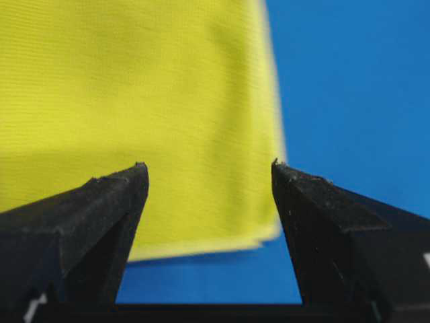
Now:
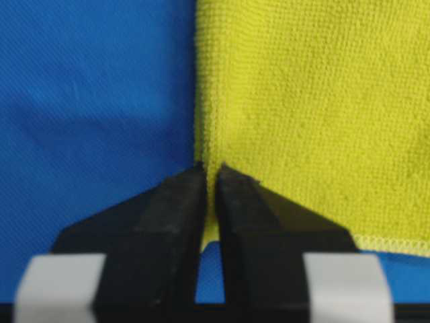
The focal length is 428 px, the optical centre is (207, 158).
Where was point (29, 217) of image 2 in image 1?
out of view
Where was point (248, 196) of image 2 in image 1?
on the gripper
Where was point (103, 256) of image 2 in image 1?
on the gripper
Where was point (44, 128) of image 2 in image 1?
out of view
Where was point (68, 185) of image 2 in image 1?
out of view
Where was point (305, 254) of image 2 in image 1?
on the gripper
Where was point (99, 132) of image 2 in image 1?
out of view
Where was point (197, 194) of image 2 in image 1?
on the gripper
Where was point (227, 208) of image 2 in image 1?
on the gripper
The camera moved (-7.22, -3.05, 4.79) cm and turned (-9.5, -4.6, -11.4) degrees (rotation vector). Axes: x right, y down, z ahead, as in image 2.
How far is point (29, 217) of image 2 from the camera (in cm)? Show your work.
Same point in image 1: out of view, so can't triangulate
Estimated depth ≈ 16.7 cm
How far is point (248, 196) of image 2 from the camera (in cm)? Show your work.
Same point in image 1: it moves with the camera, so can't triangulate
Estimated depth ≈ 11.8 cm
